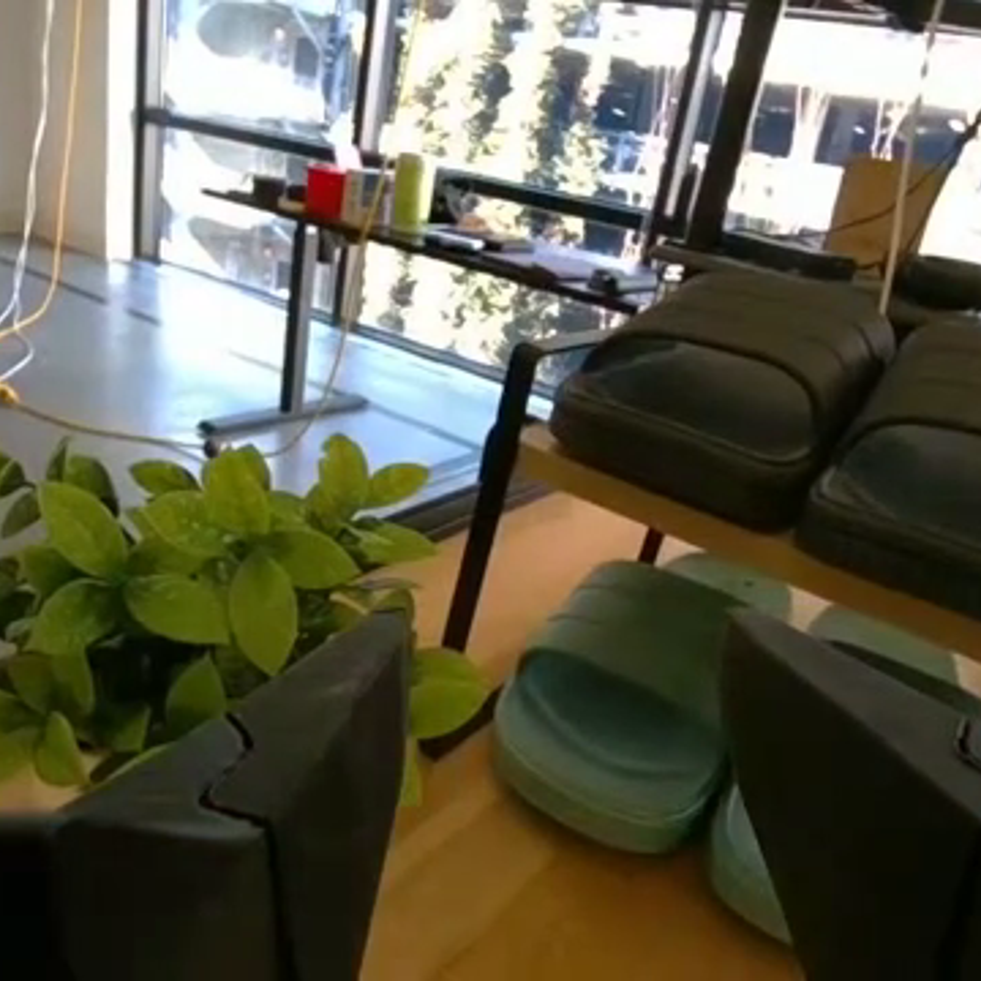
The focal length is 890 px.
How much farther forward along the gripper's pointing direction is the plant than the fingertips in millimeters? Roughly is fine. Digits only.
80

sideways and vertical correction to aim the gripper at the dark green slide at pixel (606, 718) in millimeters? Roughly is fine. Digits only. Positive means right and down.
(+37, +154)

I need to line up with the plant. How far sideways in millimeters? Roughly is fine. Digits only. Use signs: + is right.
-103

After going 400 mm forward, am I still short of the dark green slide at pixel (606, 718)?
No.

